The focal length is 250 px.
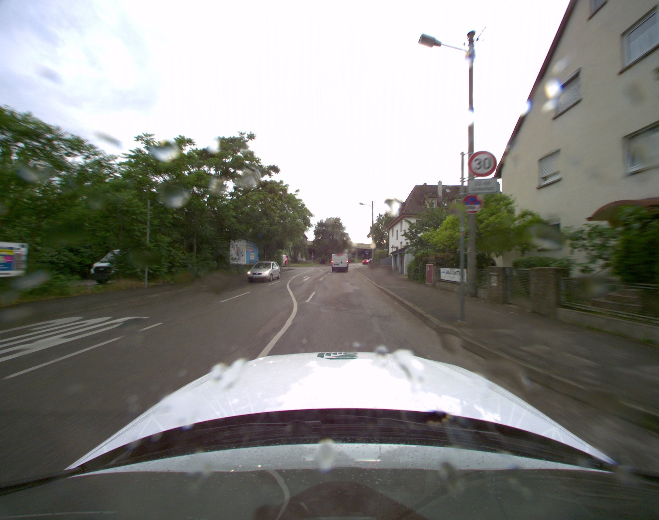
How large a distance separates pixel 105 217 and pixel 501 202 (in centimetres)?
1752

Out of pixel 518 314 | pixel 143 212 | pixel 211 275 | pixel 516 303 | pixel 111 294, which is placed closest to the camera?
pixel 518 314

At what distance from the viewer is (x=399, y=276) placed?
20.9 m

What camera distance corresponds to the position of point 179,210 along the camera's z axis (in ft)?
49.0

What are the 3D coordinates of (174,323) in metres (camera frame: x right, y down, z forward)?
(-3.88, 1.56, 5.99)

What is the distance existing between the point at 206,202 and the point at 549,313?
1670 centimetres

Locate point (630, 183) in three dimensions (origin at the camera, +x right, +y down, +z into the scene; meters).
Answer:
(8.97, -2.23, 7.46)

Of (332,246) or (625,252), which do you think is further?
(332,246)

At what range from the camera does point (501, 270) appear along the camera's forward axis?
25.3 ft

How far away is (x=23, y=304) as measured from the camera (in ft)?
23.4

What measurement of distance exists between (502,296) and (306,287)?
9.01 metres

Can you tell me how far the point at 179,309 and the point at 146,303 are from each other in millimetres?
2227

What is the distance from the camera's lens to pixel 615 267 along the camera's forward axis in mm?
4512

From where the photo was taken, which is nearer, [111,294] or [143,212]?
[111,294]

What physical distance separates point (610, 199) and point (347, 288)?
33.9 feet

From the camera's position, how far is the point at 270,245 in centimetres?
3222

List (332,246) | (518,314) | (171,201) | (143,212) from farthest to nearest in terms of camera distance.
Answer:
(332,246)
(171,201)
(143,212)
(518,314)

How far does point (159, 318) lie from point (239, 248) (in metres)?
18.5

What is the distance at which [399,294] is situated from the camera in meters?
9.61

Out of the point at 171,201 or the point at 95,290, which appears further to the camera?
the point at 171,201

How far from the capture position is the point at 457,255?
40.7 ft

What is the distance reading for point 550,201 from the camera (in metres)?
10.3

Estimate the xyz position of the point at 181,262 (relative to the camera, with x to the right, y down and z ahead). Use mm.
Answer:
(-9307, 239, 15055)
